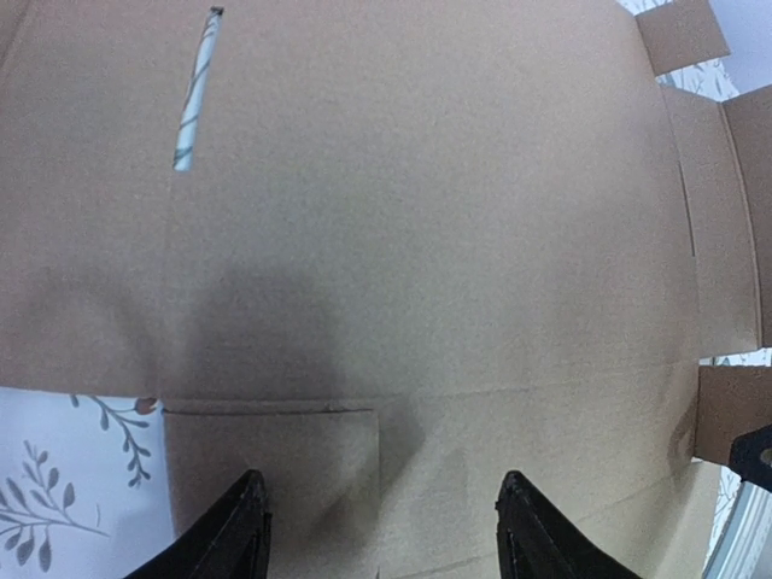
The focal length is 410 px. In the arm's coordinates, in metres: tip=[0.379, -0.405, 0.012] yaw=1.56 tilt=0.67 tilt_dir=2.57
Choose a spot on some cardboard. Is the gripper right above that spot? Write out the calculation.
Cardboard: at (422, 229)
Where the gripper would land: (361, 475)
Error right in the image: about 0.019 m
Error up in the image: about 0.072 m
Image right, in the arm's axes = (cos(yaw), sin(yaw)) = (cos(1.56), sin(1.56)) = (0.011, 1.000)
Image up, in the arm's axes = (-sin(yaw), cos(yaw)) = (-1.000, 0.011)
Move = error right * image right + error up * image up = 0.019 * (0.011, 1.000) + 0.072 * (-1.000, 0.011) = (-0.072, 0.020) m
New position = tip + move = (0.379, -0.405) + (-0.072, 0.020) = (0.307, -0.385) m
Distance to move = sqrt((-0.072)^2 + 0.020^2) = 0.075 m
Lined up (within 0.02 m)? 0.075 >= 0.02, so no
